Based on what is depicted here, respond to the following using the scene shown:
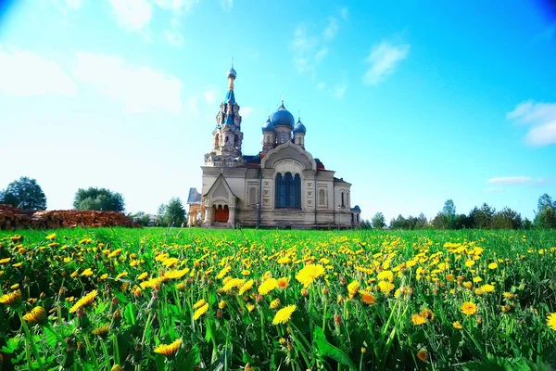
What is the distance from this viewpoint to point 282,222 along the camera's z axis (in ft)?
89.2

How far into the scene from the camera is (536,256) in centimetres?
272

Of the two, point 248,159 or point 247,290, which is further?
point 248,159

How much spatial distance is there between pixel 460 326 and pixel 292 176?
27492mm

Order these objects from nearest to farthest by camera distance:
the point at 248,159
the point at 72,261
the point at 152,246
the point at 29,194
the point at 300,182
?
the point at 72,261, the point at 152,246, the point at 300,182, the point at 248,159, the point at 29,194

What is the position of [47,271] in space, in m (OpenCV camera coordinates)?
(-1.93, 0.72, 2.50)

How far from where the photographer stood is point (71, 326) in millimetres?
1354

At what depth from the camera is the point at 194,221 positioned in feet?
97.7

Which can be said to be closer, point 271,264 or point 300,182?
point 271,264

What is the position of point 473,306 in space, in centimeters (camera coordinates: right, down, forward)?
(75, 46, 114)

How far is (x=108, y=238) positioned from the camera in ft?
12.5

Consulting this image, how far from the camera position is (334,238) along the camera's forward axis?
16.9 feet

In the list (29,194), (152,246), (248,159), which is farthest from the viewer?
(29,194)

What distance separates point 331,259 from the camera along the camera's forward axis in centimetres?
295

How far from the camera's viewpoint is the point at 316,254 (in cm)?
322

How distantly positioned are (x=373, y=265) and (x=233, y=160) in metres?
28.7

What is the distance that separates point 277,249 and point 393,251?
143 centimetres

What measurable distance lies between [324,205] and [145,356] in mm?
27737

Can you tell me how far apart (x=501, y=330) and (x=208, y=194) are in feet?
84.3

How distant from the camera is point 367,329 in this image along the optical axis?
1.13 meters

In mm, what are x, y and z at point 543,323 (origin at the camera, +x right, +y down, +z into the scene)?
(1177, 610, 1322)

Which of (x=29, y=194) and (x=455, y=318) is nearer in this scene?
(x=455, y=318)

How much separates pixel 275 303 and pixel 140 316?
2.33 feet
